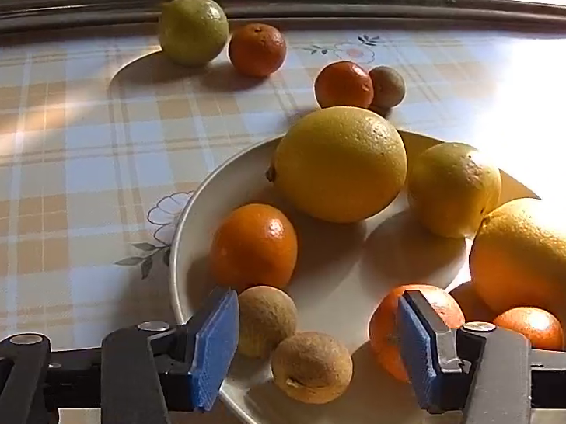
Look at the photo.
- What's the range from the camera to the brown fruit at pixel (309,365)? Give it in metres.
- In camera coordinates, the brown fruit at pixel (309,365) has a depth of 0.195 metres.
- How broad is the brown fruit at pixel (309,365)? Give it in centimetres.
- For the brown fruit at pixel (309,365), the width is 2.9 centimetres.
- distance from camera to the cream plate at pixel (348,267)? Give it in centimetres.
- The estimated depth of the cream plate at pixel (348,267) from the camera is 26.4 centimetres.
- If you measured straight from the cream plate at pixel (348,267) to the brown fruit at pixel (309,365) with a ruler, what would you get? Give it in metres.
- Taking depth into account, the cream plate at pixel (348,267) and the brown fruit at pixel (309,365) are 0.075 metres apart.
